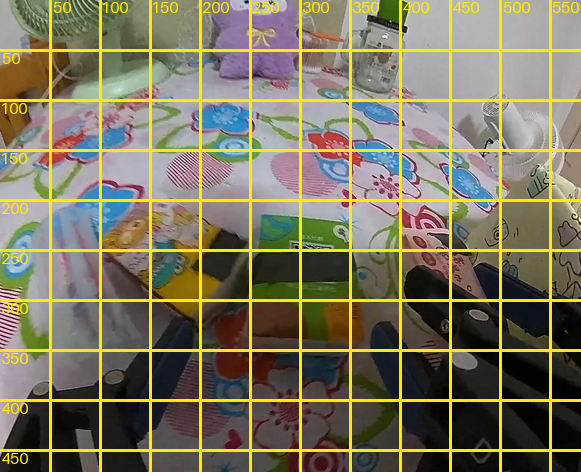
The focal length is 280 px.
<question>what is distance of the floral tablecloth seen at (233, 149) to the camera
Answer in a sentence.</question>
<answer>It's 23.9 centimeters away.</answer>
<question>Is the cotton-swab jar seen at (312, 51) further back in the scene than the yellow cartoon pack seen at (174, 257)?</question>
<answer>yes</answer>
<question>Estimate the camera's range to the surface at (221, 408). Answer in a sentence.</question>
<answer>It's 10.7 centimeters away.</answer>
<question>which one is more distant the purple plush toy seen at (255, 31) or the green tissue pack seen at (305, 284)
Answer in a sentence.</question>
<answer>The purple plush toy is further.</answer>
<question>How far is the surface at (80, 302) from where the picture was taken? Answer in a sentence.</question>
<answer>Its depth is about 10.6 centimeters.</answer>
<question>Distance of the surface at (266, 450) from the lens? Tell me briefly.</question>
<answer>Looks like 9.6 centimeters.</answer>
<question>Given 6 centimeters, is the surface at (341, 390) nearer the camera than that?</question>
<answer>no</answer>
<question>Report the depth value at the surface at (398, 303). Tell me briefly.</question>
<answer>Roughly 15.9 centimeters from the viewpoint.</answer>
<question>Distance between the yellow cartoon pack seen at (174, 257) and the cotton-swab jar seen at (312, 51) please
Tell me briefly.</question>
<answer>About 45.8 centimeters.</answer>
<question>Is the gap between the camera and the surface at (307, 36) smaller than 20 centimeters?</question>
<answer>no</answer>
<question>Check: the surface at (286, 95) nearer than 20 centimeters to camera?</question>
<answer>no</answer>
